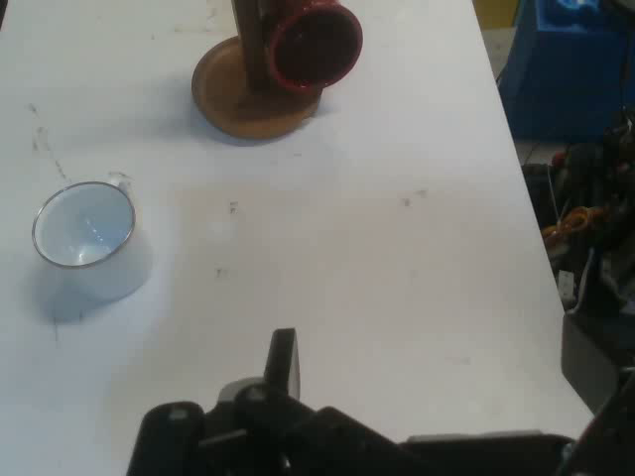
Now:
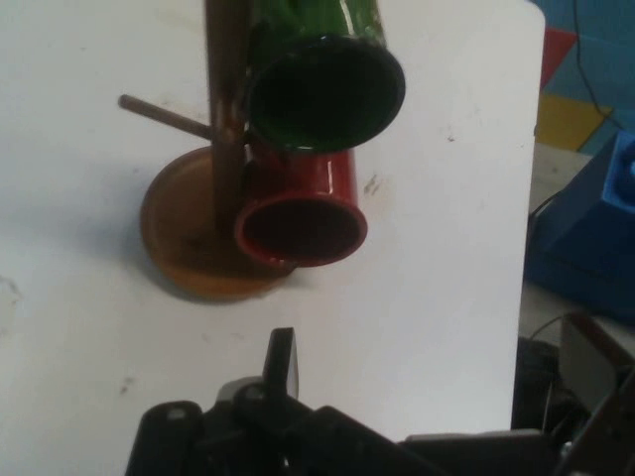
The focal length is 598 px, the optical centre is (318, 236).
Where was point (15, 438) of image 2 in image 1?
[167, 260]
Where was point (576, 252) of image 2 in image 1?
[538, 90]
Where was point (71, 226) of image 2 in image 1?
[146, 126]
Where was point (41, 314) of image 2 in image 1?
[150, 185]
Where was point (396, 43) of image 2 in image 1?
out of view
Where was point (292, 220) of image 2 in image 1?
[305, 59]
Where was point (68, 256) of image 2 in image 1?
[153, 144]
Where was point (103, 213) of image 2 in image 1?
[165, 111]
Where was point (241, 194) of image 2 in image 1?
[264, 42]
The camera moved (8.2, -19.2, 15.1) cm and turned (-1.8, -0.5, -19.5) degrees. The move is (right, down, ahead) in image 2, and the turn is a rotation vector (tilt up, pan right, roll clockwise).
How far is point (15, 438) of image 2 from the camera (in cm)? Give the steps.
Same point in image 1: (167, 260)
Lens distortion: small
Without the rotation = (167, 260) rotated by (1.8, 0.5, 19.5) degrees = (176, 191)
Shift in y = 191 - 438 = -247 px
Pixels from centre = 191 - 236 = -45 px
Depth = (focal length × move down - pixels from centre × move ahead) / shift = (598 × (-19.2) - (-45) × 15.1) / (-247) = (-11481.6 - (-679.5)) / (-247) = -10802.1 / (-247) = 43.7 cm
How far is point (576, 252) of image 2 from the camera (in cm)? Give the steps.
Same point in image 1: (538, 90)
Lens distortion: small
Without the rotation = (538, 90) rotated by (1.8, 0.5, 19.5) degrees = (585, 154)
Shift in y = 154 - 252 = -98 px
Pixels from centre = 154 - 236 = -82 px
Depth = (focal length × move down - pixels from centre × move ahead) / shift = (598 × (-19.2) - (-82) × 15.1) / (-98) = (-11481.6 - (-1238.2)) / (-98) = -10243.4 / (-98) = 104.5 cm
